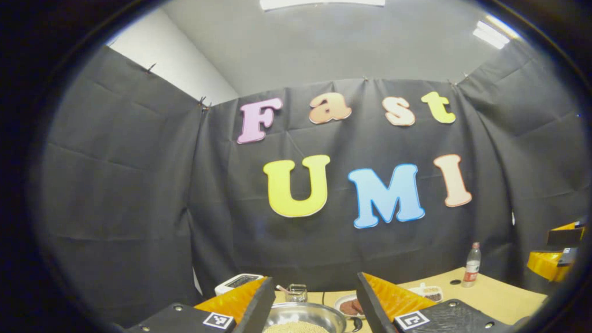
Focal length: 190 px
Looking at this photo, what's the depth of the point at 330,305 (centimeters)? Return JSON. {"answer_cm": 57.1}
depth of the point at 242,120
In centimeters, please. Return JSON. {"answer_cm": 127.2}
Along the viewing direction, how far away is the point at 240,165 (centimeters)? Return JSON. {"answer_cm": 109.5}
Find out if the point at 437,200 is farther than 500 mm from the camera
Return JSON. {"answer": true}
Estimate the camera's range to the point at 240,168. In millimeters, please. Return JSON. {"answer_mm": 1087}
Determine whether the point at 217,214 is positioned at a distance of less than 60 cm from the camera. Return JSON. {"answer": false}
